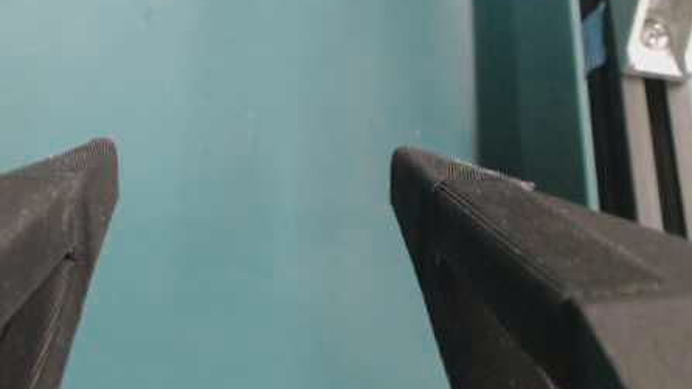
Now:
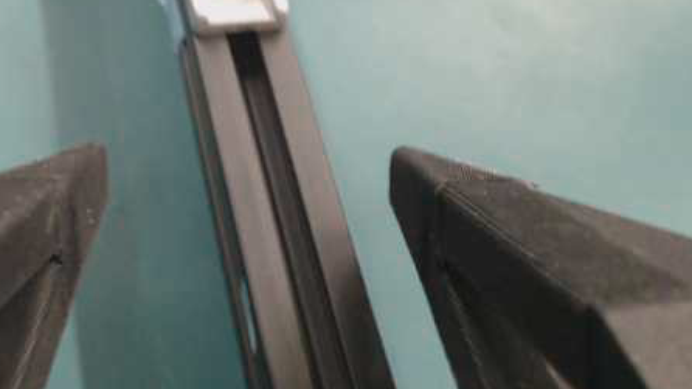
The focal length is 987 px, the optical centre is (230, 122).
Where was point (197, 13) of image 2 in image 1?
[629, 60]
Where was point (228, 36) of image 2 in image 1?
[645, 79]
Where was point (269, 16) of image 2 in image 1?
[677, 72]
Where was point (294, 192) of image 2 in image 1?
[676, 205]
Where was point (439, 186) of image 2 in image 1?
on the gripper
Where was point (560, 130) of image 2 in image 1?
out of view
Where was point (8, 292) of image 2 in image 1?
on the gripper
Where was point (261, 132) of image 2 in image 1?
[658, 156]
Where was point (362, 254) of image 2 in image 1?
hidden
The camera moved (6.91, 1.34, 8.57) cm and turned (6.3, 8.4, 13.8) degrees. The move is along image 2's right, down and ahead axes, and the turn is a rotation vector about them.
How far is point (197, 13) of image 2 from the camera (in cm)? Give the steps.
In image 1: (629, 60)
Lens distortion: small
Corrected for the turn = (629, 60) rotated by (-6.3, -8.4, -13.8) degrees = (457, 96)
Disparity in x = 457 - 197 = 260 px
Pixels from centre = 457 - 230 = 227 px
Depth = (focal length * move right - pixels from centre * move ahead) / disparity = (987 * 6.91 - 227 * 8.57) / 260 = (6820.17 - 1945.39) / 260 = 4874.78 / 260 = 18.7 cm
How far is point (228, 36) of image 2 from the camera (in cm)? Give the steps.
In image 1: (645, 79)
Lens distortion: small
Corrected for the turn = (645, 79) rotated by (-6.3, -8.4, -13.8) degrees = (475, 110)
Disparity in x = 475 - 228 = 247 px
Pixels from centre = 475 - 230 = 245 px
Depth = (focal length * move right - pixels from centre * move ahead) / disparity = (987 * 6.91 - 245 * 8.57) / 247 = (6820.17 - 2099.65) / 247 = 4720.52 / 247 = 19.1 cm
